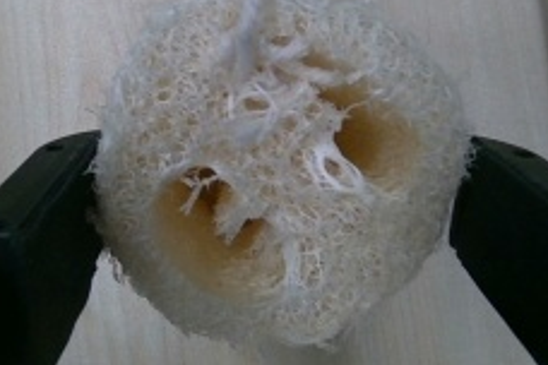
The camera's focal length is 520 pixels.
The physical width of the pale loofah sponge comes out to 5.0 cm.
